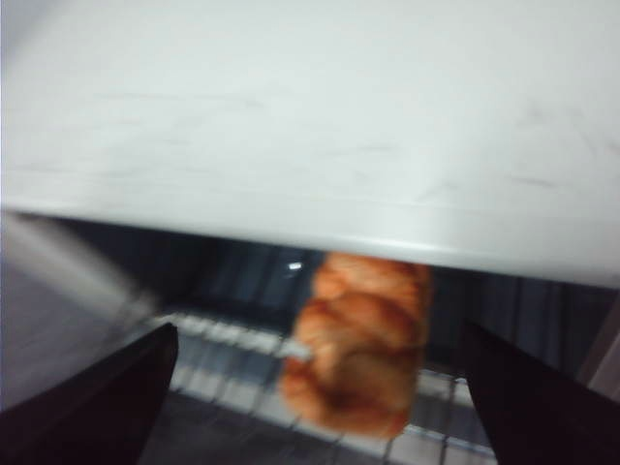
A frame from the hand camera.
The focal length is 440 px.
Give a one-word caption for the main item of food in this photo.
Bread
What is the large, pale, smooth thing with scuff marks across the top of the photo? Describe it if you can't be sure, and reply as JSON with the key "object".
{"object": "white panel or door-like surface"}
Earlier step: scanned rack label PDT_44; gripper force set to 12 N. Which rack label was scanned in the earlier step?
Rack label PDT_44
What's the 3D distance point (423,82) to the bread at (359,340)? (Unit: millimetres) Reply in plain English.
About 99mm, straight-line.
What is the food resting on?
It is resting on a metal wire rack.
